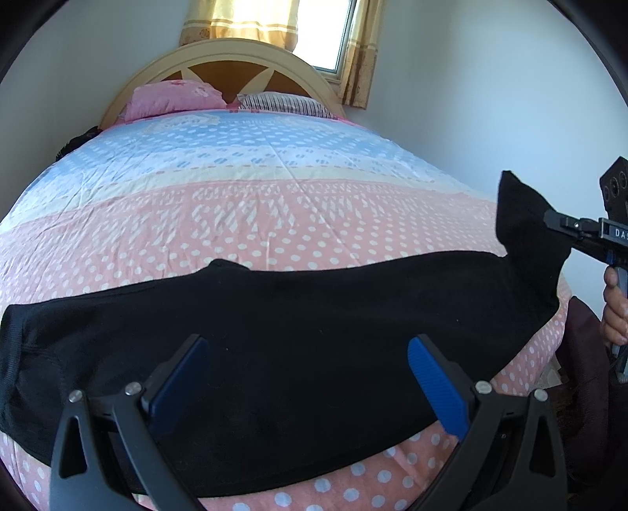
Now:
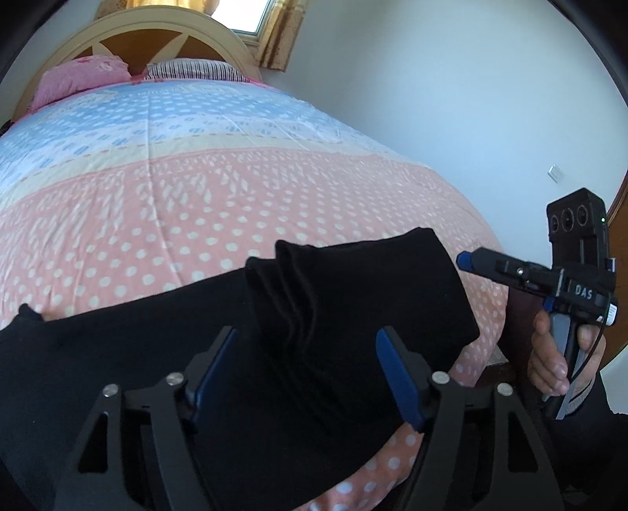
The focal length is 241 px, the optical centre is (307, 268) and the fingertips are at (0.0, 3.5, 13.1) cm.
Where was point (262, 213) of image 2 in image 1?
[401, 229]
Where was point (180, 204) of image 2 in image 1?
[340, 216]
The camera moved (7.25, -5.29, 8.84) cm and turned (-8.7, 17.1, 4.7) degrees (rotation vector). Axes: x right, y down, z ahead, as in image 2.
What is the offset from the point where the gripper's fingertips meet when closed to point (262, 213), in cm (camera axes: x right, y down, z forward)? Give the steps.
In image 1: (401, 229)
Lens distortion: too large to triangulate
Depth by eye ≈ 23.6 cm
Right of the camera ≈ -4.5 cm
Down from the camera ≈ -5.6 cm
From the fingertips = (right, down, depth) - fingertips = (-4.5, -5.6, 23.6) - (0.0, 3.5, 13.1) = (-4.5, -9.1, 10.5) cm
Would closing now pinch that exact spot? no
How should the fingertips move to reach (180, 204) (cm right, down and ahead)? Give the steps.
In image 1: (340, 216)
Lens distortion: too large to triangulate
Depth by eye ≈ 21.7 cm
Right of the camera ≈ -13.0 cm
Down from the camera ≈ -6.6 cm
From the fingertips = (right, down, depth) - fingertips = (-13.0, -6.6, 21.7) - (0.0, 3.5, 13.1) = (-13.0, -10.1, 8.6) cm
Would closing now pinch that exact spot? no
